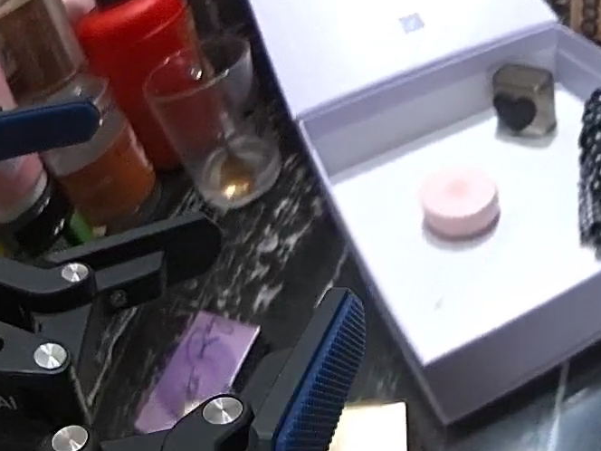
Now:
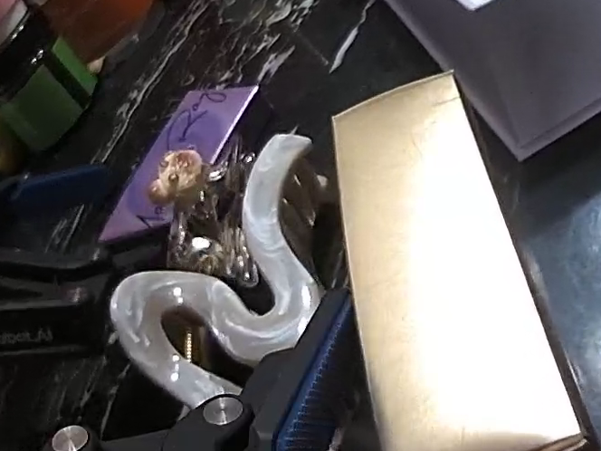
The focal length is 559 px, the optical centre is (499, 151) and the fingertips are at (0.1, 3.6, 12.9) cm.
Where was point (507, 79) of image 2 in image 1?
[441, 390]
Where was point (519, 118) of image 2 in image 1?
[446, 405]
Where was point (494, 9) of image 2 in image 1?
[436, 362]
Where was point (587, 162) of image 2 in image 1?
[488, 430]
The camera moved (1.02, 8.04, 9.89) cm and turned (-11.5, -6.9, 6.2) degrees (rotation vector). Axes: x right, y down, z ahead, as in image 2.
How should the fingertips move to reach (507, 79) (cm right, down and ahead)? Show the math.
In image 1: (441, 390)
Lens distortion: too large to triangulate
Estimated depth ≈ 15.6 cm
Right of the camera = (x - centre x) * depth / focal length = (507 - 499) * 15.6 / 559 = 0.2 cm
Down from the camera = (y - centre y) * depth / focal length = (79 - 151) * 15.6 / 559 = -2.0 cm
From the fingertips = (right, down, depth) - fingertips = (0.2, -2.0, 15.6) - (0.1, 3.6, 12.9) = (0.1, -5.6, 2.7) cm
Between the fingers? no
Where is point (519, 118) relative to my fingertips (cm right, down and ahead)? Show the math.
In image 1: (446, 405)
Lens distortion: too large to triangulate
Estimated depth ≈ 16.8 cm
Right of the camera = (x - centre x) * depth / focal length = (519 - 499) * 16.8 / 559 = 0.6 cm
Down from the camera = (y - centre y) * depth / focal length = (118 - 151) * 16.8 / 559 = -1.0 cm
From the fingertips = (right, down, depth) - fingertips = (0.6, -1.0, 16.8) - (0.1, 3.6, 12.9) = (0.5, -4.6, 3.9) cm
Between the fingers? no
